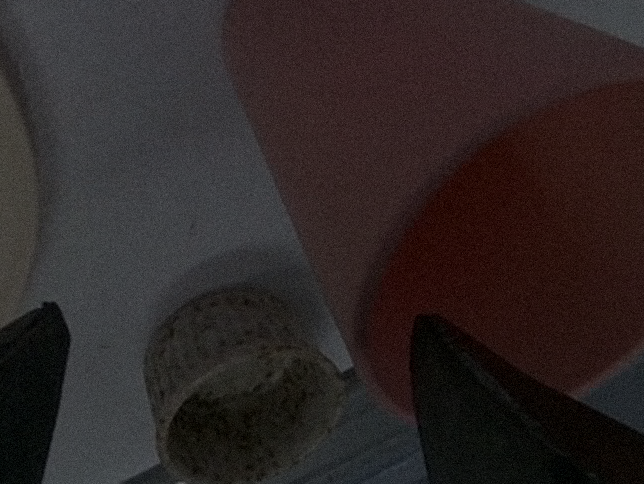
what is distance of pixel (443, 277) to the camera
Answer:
about 0.204 m
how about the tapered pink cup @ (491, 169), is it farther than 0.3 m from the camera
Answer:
no
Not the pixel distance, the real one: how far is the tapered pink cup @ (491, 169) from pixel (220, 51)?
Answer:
about 0.088 m
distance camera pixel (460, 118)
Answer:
about 0.129 m
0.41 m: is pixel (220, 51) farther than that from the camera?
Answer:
no
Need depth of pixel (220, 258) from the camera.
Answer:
about 0.285 m
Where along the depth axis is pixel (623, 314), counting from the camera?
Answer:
about 0.185 m
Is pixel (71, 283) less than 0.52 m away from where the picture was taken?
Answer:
yes
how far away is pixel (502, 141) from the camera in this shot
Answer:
about 0.219 m
